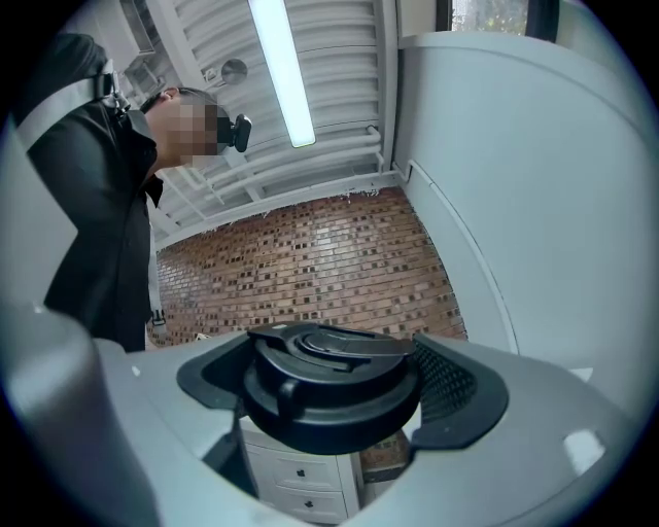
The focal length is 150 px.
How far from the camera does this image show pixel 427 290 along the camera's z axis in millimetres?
1012

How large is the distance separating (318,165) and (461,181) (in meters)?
1.51

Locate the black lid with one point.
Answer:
(331, 382)

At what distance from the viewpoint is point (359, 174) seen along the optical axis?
179.6 centimetres

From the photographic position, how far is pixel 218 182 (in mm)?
1342

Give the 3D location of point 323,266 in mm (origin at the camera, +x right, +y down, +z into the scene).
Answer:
(-91, 47, 1211)

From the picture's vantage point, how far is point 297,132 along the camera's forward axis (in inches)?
37.79

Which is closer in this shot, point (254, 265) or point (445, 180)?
point (445, 180)

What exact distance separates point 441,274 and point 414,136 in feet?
3.68

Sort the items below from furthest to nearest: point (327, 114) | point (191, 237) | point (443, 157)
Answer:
1. point (191, 237)
2. point (327, 114)
3. point (443, 157)

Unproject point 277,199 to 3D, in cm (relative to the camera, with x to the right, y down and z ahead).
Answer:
(-61.7, -64.8, 154.1)

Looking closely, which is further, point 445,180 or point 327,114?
point 327,114

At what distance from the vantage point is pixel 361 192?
1.54 meters

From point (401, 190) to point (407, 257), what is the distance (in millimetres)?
801

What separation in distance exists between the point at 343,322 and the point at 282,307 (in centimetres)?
46.2

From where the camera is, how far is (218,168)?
1423 millimetres

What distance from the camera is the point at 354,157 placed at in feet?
5.41

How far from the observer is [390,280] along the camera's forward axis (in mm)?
1087
